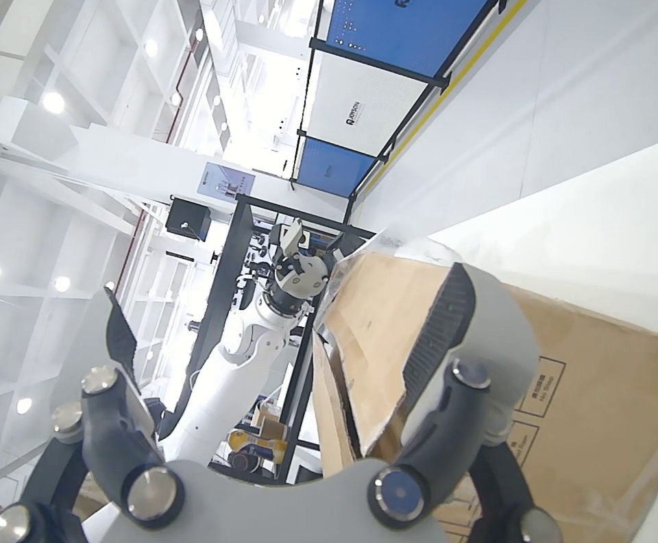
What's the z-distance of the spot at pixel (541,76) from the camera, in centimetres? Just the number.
153.8
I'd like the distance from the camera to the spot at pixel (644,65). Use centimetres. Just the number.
100.3
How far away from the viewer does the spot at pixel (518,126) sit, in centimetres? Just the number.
163.3
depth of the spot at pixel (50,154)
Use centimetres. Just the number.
303.4
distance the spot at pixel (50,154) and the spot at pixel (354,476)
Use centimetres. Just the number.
429.3
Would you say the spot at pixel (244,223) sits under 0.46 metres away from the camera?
nope
